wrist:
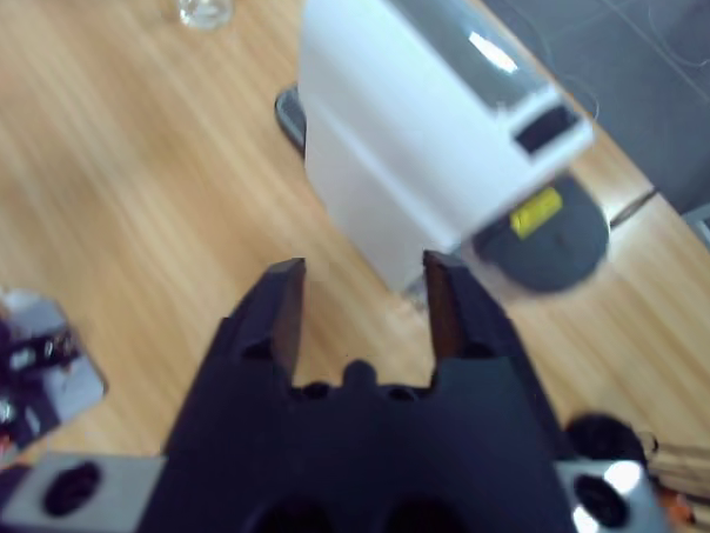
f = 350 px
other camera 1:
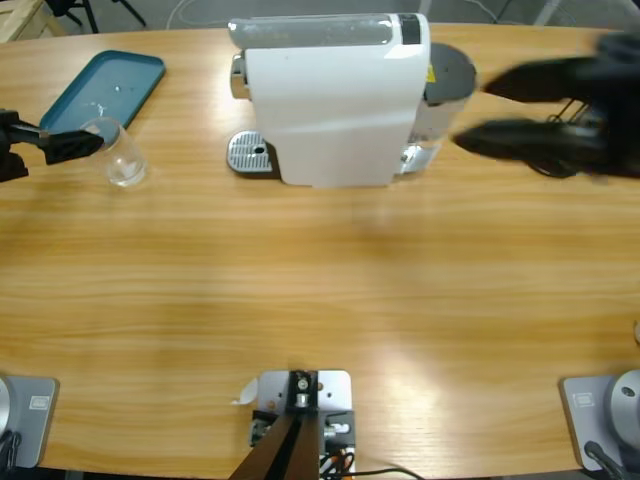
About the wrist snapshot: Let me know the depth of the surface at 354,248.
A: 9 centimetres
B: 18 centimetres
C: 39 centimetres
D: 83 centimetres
C
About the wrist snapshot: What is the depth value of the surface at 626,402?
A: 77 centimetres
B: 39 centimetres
B
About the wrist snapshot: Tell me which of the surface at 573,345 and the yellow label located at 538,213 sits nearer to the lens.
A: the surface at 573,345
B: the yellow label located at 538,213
B
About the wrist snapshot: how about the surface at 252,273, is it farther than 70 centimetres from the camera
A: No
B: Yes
A
